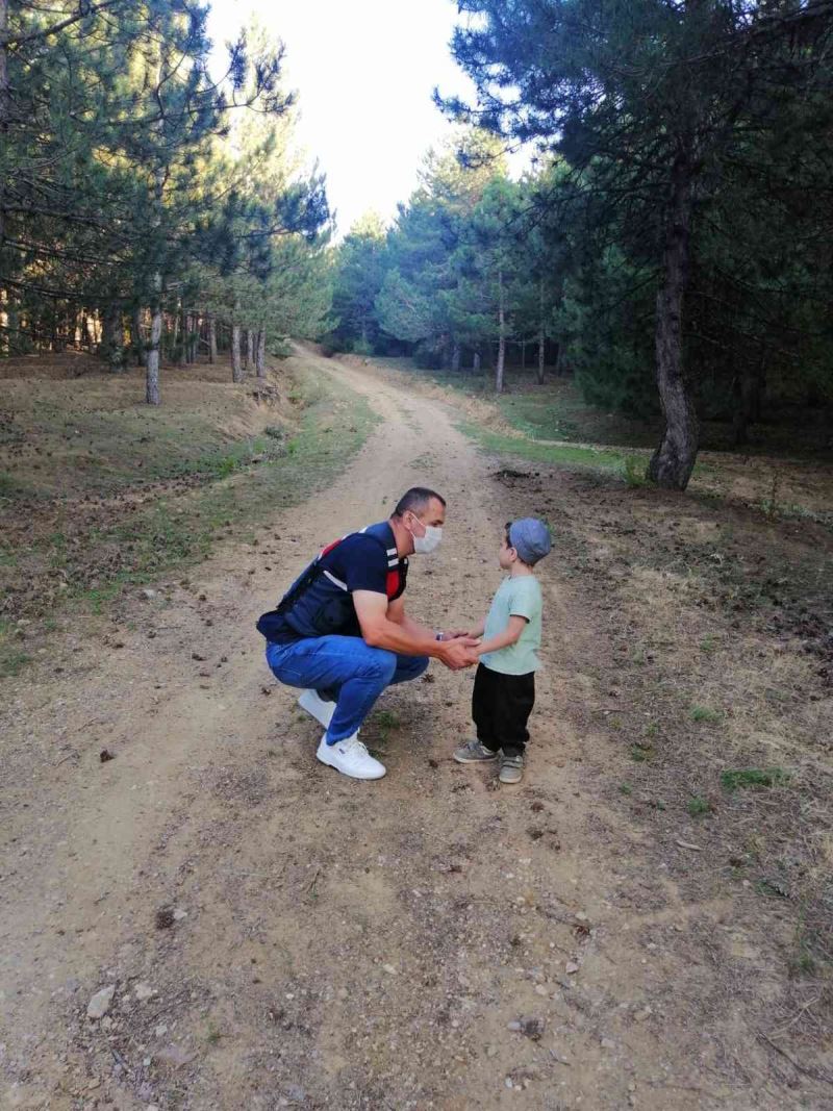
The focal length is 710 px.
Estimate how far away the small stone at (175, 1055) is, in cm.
231.4
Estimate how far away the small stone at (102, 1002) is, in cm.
249.0
